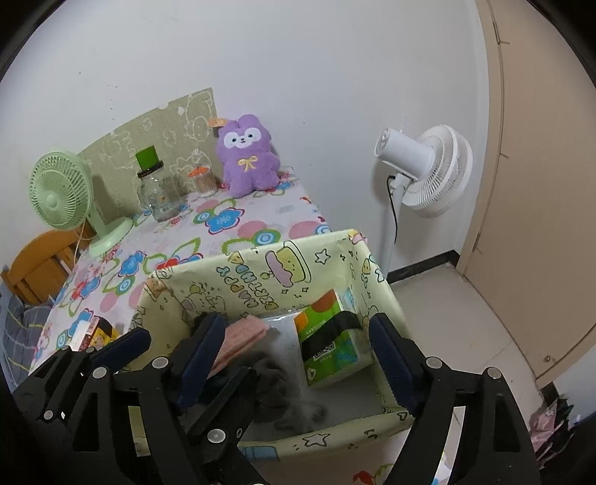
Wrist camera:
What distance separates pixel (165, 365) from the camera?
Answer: The camera is 6.5 centimeters from pixel (165, 365).
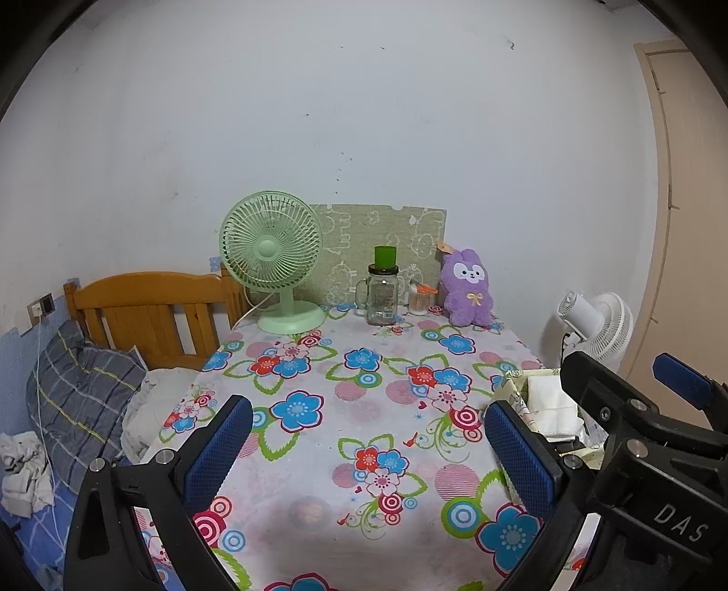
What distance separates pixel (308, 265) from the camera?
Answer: The camera is 56.7 centimeters from pixel (308, 265).
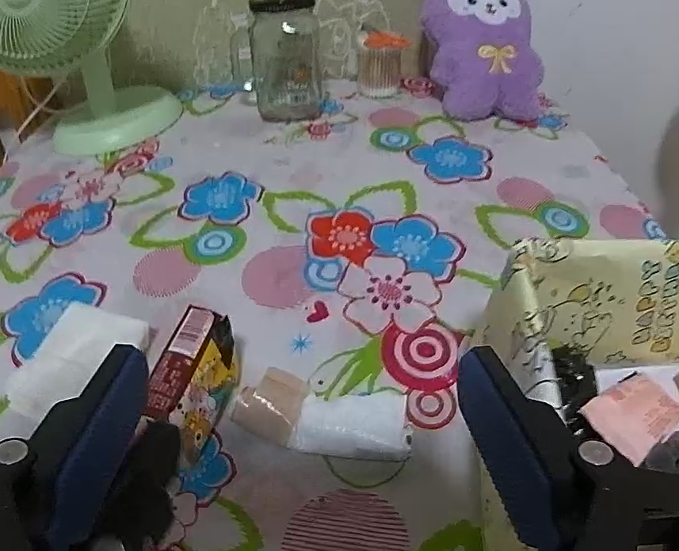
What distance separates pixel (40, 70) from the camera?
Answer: The camera is 41.1 centimeters from pixel (40, 70).
